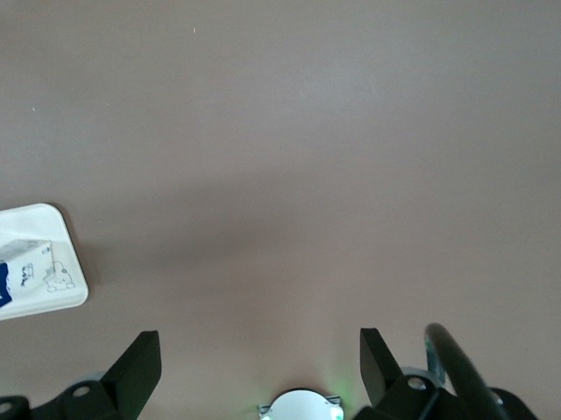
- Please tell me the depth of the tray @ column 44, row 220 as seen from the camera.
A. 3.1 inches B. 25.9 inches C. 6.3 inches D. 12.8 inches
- B. 25.9 inches
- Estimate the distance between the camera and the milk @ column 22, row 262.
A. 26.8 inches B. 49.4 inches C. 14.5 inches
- A. 26.8 inches
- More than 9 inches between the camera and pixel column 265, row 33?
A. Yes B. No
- A. Yes
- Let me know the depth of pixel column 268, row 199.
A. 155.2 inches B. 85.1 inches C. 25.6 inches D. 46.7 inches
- C. 25.6 inches
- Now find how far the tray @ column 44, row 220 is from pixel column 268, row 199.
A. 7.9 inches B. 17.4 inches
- B. 17.4 inches
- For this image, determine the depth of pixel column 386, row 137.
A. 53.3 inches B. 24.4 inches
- B. 24.4 inches
